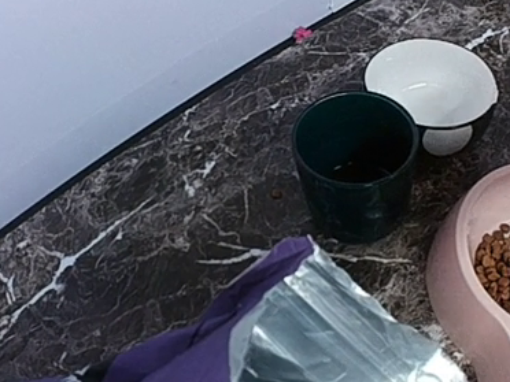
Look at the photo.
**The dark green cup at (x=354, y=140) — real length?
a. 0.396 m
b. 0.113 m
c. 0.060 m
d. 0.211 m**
b

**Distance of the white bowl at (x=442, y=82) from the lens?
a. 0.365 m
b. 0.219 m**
a

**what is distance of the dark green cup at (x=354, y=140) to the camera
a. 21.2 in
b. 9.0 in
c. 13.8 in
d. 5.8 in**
c

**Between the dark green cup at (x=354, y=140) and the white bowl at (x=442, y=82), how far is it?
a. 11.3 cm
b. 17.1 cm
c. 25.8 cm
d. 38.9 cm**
a

